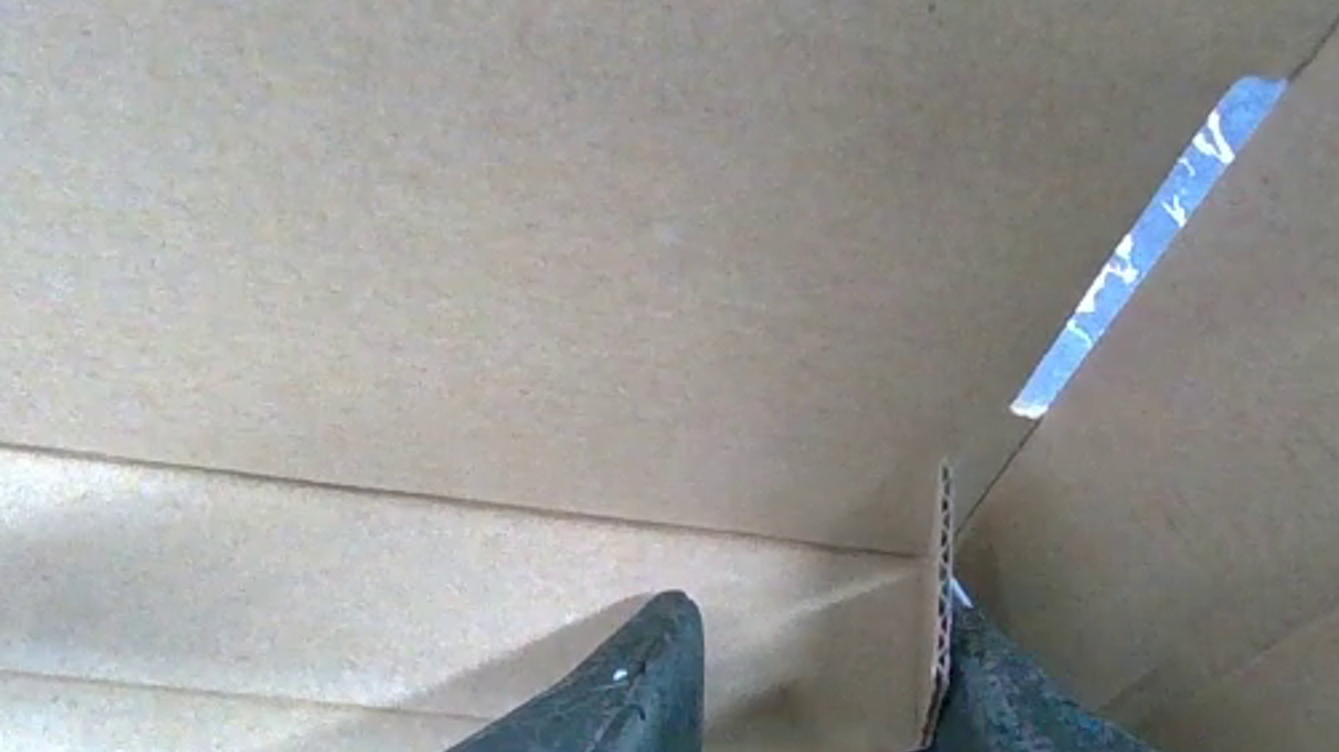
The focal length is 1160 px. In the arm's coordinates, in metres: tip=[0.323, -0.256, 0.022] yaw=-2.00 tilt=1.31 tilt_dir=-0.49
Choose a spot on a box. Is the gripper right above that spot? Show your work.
Box: pixel (417, 244)
Going straight down, the gripper lands at: (803, 647)
Gap right in the picture ≈ -0.048 m
Gap up in the picture ≈ 0.018 m
Picture right, in the arm's axes = (cos(yaw), sin(yaw)) = (cos(-2.00), sin(-2.00)) = (-0.416, -0.909)
Picture up, in the arm's axes = (-sin(yaw), cos(yaw)) = (0.909, -0.416)
Move = gap right × picture right + gap up × picture up = -0.048 × (-0.416, -0.909) + 0.018 × (0.909, -0.416) = (0.036, 0.036) m
Goal = tip + move = (0.323, -0.256) + (0.036, 0.036) = (0.359, -0.220) m
Length of the move = √(0.036² + 0.036²) = 0.051 m
Lined up (within 0.02 m)? 0.051 ≥ 0.02, so no
